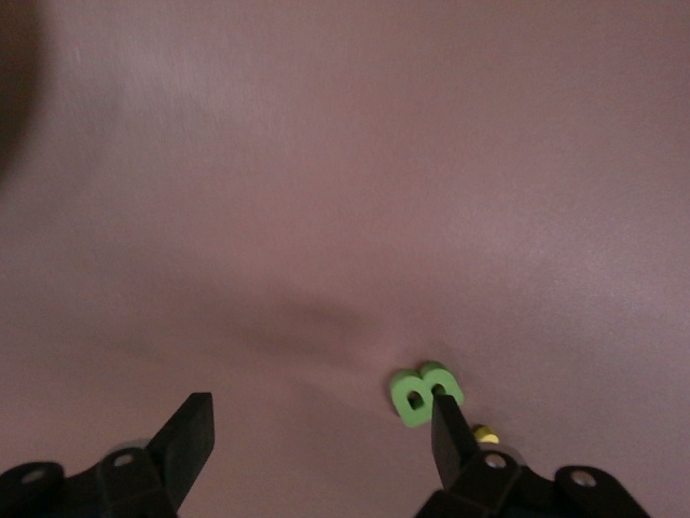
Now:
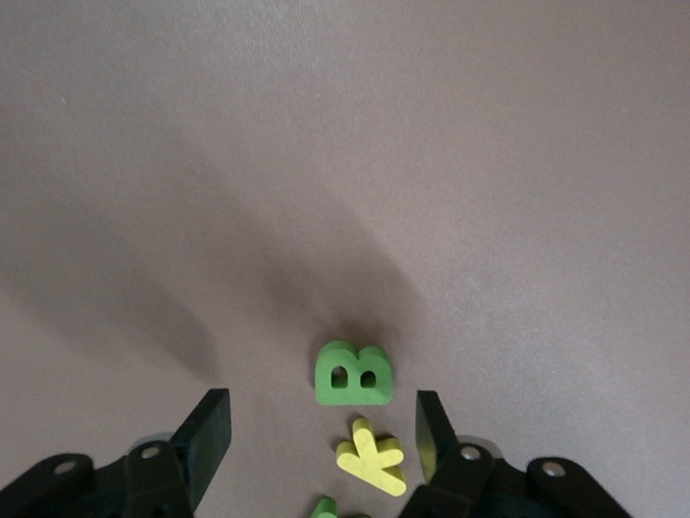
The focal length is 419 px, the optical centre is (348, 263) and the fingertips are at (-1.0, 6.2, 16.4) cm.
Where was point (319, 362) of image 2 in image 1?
[392, 394]
